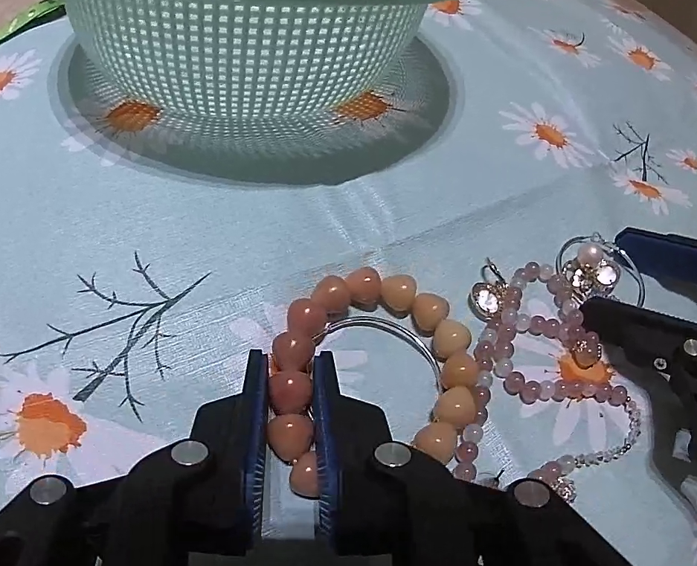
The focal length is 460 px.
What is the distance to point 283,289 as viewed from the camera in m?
0.144

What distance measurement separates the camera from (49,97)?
0.172 m

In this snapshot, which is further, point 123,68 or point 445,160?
point 445,160

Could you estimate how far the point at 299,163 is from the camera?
0.177 m

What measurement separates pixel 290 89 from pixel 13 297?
12.4 cm

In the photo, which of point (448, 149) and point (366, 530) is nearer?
point (366, 530)

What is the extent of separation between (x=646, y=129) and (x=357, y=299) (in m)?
0.264

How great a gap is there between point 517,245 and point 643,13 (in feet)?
2.196

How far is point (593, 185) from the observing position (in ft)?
0.681

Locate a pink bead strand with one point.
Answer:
(557, 390)

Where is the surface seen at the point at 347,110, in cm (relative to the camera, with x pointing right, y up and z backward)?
(0.1, 8.0, -20.2)

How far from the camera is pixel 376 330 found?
142 millimetres

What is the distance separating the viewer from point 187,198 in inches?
6.15

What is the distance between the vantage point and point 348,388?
0.130 meters

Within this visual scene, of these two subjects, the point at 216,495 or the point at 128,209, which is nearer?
the point at 216,495

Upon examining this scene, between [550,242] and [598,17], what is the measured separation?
1.082 feet

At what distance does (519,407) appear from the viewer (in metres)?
0.134

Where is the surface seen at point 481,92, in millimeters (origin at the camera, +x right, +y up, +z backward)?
(77, 104, -234)

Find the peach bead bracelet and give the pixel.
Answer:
(425, 318)
